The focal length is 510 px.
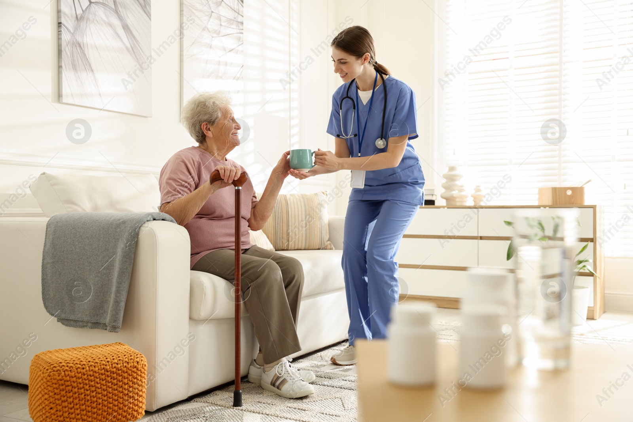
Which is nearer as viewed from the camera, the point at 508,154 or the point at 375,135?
the point at 375,135

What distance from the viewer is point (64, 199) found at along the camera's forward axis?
5.83 feet

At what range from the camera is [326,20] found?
4.54 m

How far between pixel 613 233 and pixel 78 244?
3.57 meters

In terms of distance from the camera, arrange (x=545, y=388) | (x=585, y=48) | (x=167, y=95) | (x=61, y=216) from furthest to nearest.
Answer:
(x=585, y=48), (x=167, y=95), (x=61, y=216), (x=545, y=388)

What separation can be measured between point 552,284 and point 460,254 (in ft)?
11.1

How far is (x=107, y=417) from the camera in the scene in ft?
4.33

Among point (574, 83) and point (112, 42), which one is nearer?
point (112, 42)

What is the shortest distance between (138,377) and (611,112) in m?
3.68

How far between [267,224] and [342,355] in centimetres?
85

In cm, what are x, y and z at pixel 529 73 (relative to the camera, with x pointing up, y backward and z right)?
(107, -399, 166)

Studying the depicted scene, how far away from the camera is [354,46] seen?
2.02 meters

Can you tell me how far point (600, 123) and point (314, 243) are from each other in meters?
2.43

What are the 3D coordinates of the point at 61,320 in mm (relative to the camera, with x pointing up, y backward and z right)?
(-358, -1666, -831)

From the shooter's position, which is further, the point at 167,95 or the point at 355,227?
the point at 167,95

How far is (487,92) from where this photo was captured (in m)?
4.12

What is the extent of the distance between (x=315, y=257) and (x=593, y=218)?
6.40ft

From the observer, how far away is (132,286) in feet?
5.07

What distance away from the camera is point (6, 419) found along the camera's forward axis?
1.52 m

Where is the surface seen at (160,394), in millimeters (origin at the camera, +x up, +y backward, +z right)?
(-555, -1543, -470)

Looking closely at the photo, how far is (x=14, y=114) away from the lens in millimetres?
2027

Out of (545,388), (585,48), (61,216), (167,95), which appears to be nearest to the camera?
(545,388)

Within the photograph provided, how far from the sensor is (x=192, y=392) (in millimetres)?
1673
